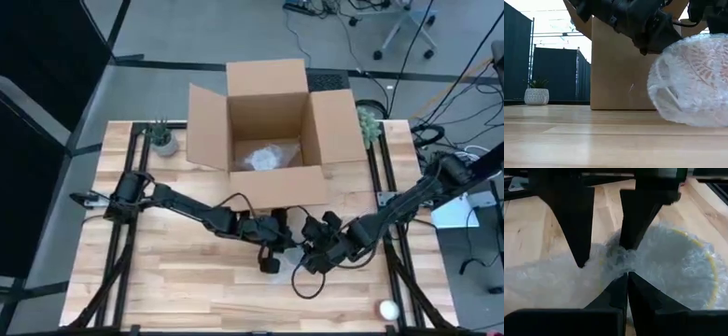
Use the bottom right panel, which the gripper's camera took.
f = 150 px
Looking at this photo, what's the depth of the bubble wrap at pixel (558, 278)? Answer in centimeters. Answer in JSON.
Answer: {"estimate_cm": 22.9}
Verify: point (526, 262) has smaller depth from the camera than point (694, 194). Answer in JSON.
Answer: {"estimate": true}
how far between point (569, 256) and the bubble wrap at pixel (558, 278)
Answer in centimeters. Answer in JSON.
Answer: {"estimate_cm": 4.0}
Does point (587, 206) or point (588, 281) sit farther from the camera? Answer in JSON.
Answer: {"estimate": "point (588, 281)"}
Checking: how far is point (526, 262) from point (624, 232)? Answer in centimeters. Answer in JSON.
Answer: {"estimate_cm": 20.4}
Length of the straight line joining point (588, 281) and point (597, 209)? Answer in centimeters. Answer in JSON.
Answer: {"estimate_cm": 15.9}
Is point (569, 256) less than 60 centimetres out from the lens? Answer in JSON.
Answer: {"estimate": true}
